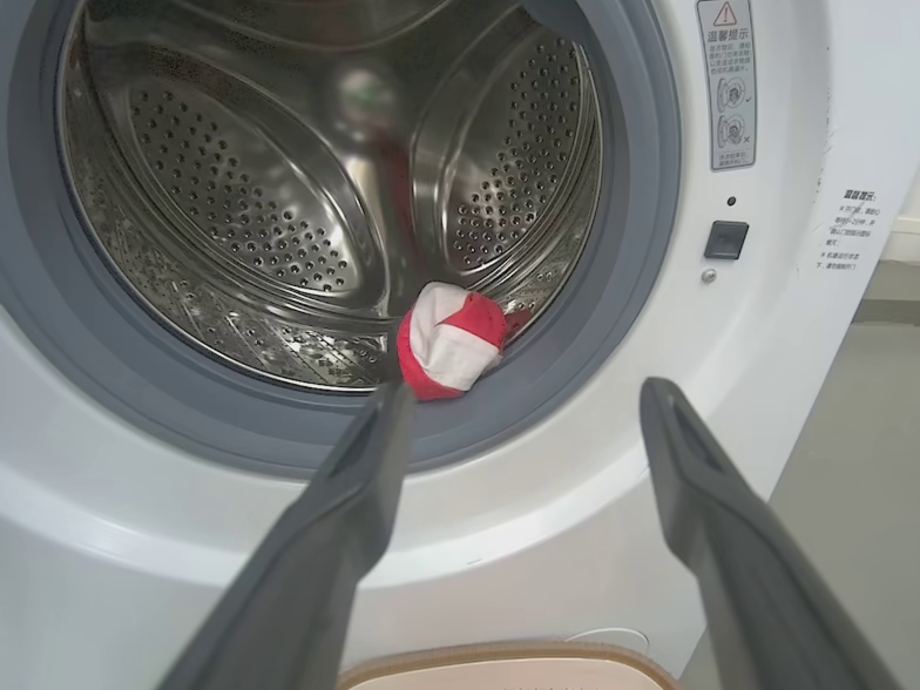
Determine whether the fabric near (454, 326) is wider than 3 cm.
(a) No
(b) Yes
(b) Yes
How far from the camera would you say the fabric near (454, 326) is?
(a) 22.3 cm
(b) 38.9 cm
(b) 38.9 cm
